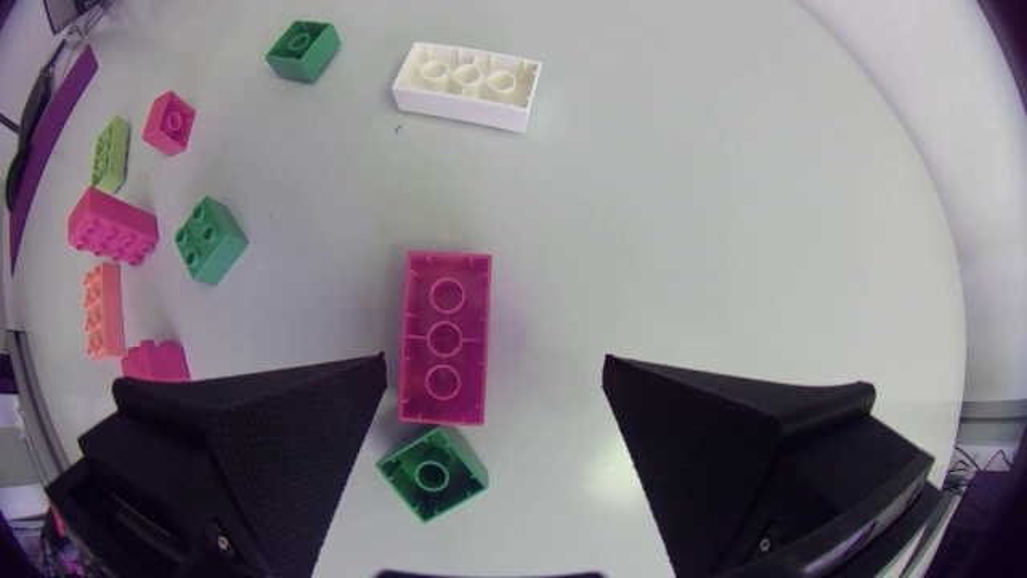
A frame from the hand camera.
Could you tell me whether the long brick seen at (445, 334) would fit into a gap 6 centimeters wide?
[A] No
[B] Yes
B
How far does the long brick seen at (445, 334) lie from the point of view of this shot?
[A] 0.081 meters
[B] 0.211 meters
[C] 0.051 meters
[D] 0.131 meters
D
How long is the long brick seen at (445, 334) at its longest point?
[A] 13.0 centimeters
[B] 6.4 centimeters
B
